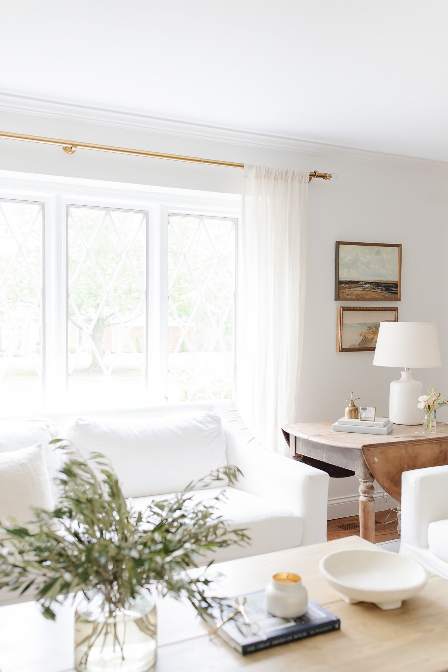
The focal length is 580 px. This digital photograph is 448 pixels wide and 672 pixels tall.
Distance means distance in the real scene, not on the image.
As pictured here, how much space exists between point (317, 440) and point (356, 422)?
0.93 ft

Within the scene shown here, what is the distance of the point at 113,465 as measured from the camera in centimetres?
270

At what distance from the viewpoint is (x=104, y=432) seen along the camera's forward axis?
277cm

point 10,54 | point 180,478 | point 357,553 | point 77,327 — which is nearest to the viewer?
point 357,553

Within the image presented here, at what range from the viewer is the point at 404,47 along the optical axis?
2365 mm

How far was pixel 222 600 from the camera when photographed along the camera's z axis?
47.6 inches

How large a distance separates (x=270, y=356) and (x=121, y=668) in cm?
241

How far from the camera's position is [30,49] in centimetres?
239

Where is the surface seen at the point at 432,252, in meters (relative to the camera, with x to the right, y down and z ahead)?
(1.51, -0.60, 4.19)

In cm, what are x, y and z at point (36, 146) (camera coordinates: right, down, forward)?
(-98, -99, 301)

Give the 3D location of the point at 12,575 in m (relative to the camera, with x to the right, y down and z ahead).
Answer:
(-0.40, 0.45, 1.10)

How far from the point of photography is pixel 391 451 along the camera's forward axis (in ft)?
9.45

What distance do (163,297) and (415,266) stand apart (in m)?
1.84

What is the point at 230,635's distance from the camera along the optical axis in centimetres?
140

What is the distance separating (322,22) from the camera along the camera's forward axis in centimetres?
216

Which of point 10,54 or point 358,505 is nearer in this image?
point 10,54

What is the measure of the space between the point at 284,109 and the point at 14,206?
158cm

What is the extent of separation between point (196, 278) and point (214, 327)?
13.1 inches

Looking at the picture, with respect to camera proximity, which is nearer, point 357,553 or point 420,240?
point 357,553

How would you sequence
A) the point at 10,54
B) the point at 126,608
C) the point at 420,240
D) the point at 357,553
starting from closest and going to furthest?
the point at 126,608, the point at 357,553, the point at 10,54, the point at 420,240

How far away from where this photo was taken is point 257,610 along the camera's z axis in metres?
1.50

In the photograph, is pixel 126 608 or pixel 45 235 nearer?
pixel 126 608

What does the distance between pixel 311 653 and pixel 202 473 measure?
1588mm
